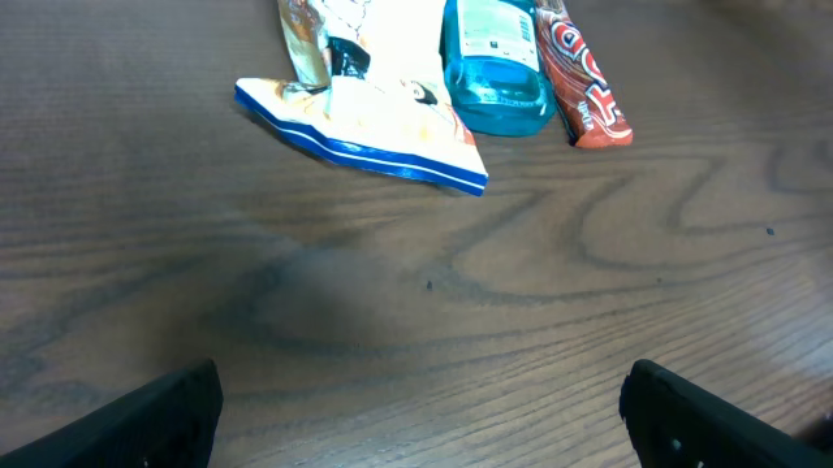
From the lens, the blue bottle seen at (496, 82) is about 271 mm away.
